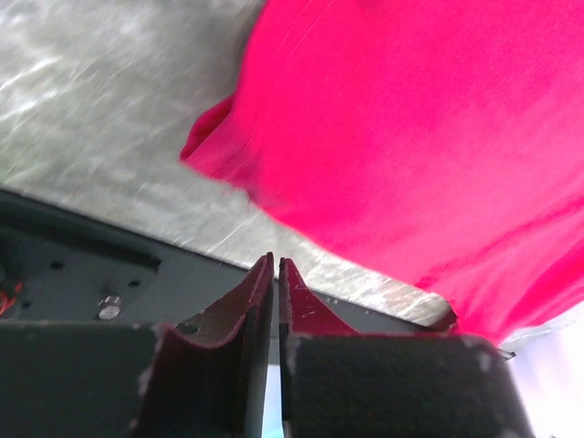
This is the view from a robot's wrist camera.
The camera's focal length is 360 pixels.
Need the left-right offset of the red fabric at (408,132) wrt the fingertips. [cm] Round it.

6 centimetres right.

